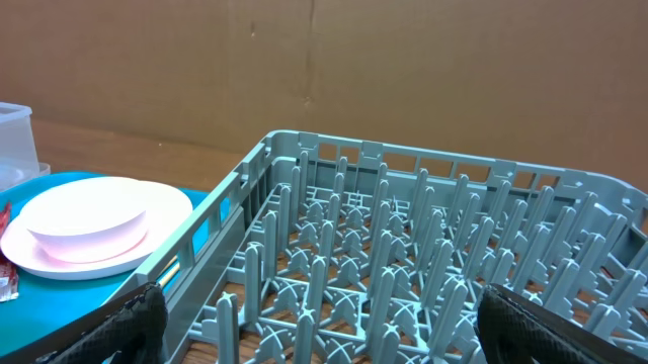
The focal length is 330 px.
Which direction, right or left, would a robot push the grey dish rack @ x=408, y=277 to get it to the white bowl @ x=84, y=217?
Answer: left
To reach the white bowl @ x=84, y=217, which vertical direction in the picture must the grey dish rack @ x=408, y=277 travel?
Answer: up
